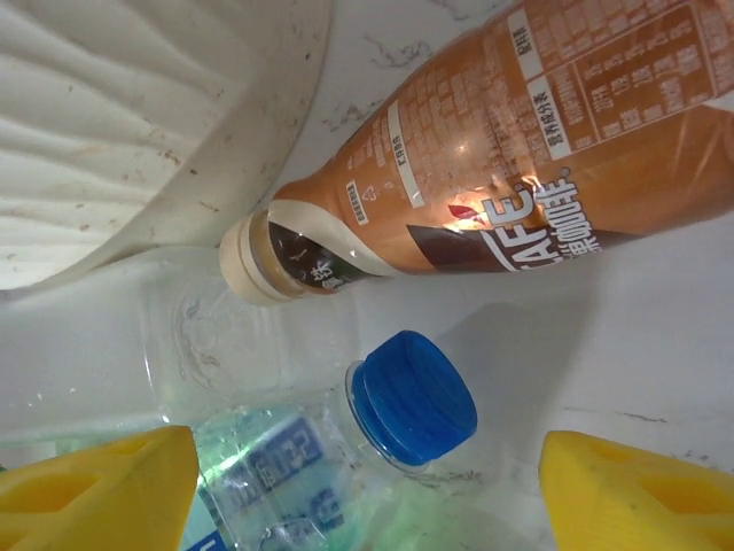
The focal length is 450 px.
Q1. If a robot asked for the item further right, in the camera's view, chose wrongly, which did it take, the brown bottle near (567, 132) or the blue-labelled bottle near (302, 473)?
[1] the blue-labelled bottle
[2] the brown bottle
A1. 1

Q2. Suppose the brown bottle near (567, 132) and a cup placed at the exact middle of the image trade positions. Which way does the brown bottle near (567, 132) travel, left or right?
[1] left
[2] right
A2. 1

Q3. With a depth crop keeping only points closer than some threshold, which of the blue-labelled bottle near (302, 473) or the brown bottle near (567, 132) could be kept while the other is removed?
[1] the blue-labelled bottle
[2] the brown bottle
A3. 2

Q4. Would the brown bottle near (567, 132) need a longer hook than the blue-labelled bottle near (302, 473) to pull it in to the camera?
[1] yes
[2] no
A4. 2

